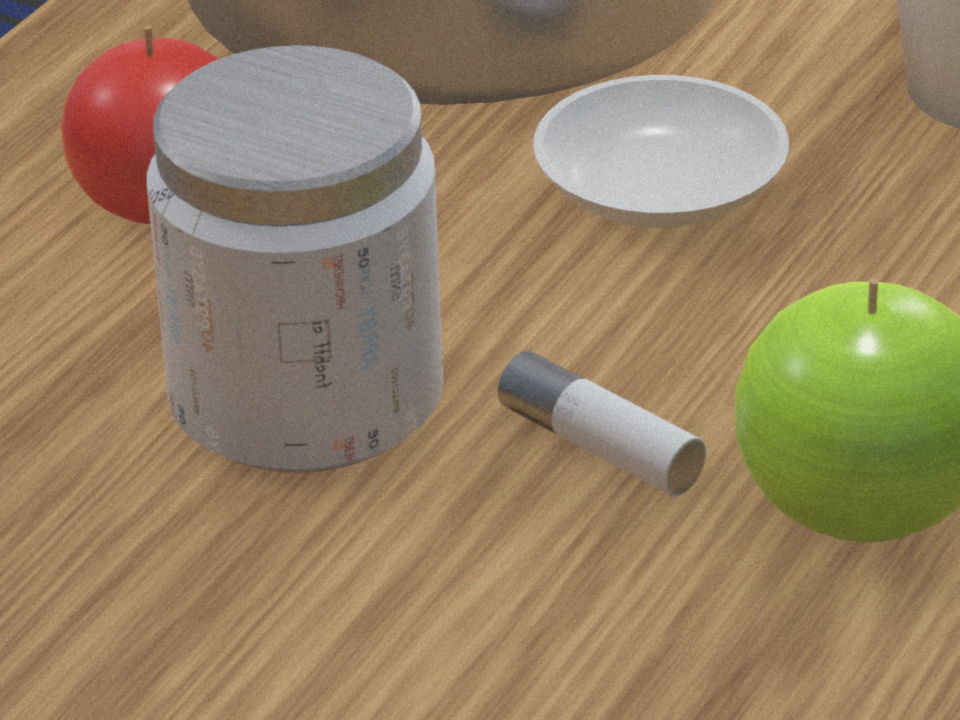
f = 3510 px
- I need to know: is the bowl at (661, 149) over 0.49 m from the camera? Answer in JSON.
- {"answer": true}
- I need to know: is the jar at (296, 258) over 0.6 m from the camera? Answer in JSON.
- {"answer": true}
- I need to know: is the battery at (602, 423) over 0.5 m from the camera? Answer in JSON.
- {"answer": true}
- I need to know: is pixel (596, 645) over 1.8 m from the camera? Answer in JSON.
- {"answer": false}
- I need to know: is pixel (154, 304) over 0.5 m from the camera? Answer in JSON.
- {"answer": true}
- I need to know: is pixel (846, 225) over 2.3 m from the camera? Answer in JSON.
- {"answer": false}
